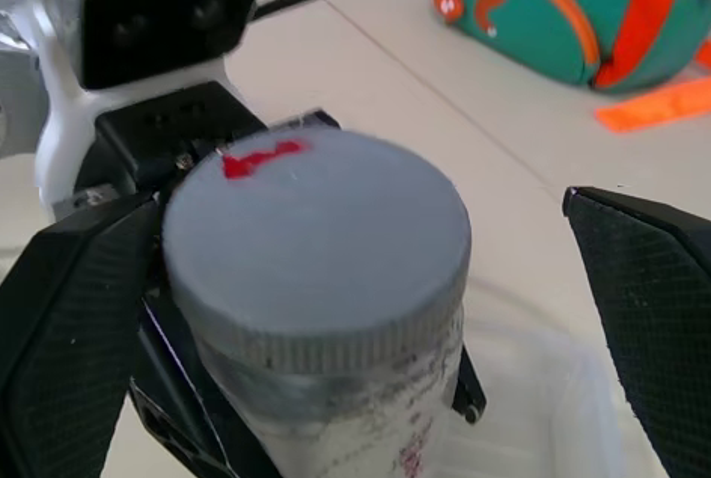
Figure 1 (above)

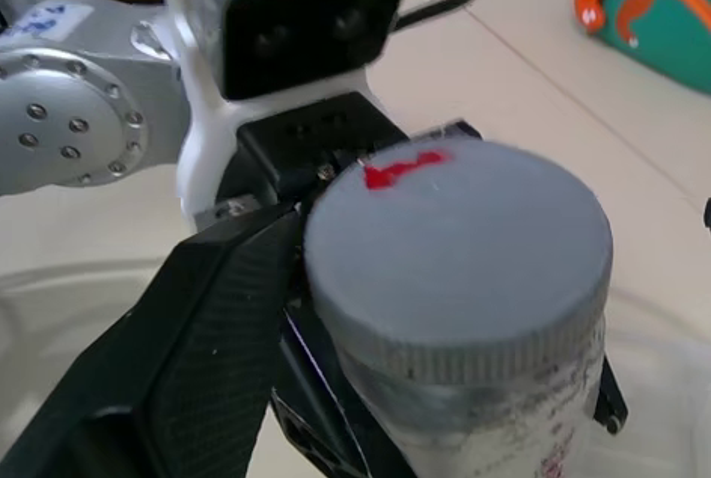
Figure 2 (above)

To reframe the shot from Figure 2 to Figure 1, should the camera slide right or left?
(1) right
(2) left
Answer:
(1)
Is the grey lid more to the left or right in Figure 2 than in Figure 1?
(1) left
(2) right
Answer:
(2)
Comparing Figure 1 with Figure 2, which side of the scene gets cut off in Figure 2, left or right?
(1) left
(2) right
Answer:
(2)
